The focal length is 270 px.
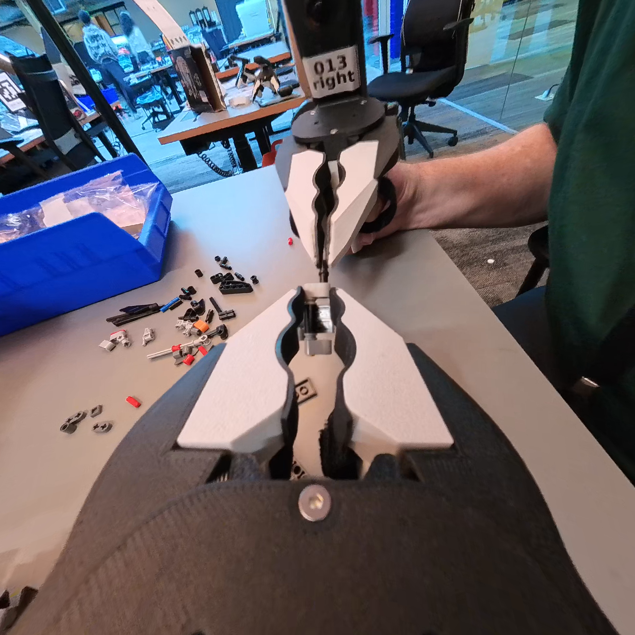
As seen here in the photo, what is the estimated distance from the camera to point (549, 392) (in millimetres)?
174

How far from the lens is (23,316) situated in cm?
33.2

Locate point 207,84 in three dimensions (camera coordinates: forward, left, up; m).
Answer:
(1.363, 0.565, 1.192)

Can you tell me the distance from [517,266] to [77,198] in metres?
1.504

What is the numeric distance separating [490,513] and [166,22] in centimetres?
236.7

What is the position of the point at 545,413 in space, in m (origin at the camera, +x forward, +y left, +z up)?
(0.166, -0.142, -0.060)

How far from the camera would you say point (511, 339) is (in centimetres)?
20.1

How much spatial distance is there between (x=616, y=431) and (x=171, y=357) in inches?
13.77

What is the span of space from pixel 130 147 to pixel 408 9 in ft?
6.621

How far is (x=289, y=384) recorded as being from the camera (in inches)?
3.06

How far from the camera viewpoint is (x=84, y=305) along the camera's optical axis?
0.347m

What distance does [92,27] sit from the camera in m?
4.192

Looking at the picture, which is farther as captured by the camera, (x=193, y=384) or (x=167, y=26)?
(x=167, y=26)

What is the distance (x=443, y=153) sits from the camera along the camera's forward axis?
203.6cm

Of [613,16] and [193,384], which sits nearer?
[193,384]

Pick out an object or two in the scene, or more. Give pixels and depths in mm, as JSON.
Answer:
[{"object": "thin black pin", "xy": [323, 274], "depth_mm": 152}, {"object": "grey table", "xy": [429, 326], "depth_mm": 224}, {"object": "blue bin", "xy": [79, 233], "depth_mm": 279}]

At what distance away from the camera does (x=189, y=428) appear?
66 mm

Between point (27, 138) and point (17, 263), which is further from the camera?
point (27, 138)
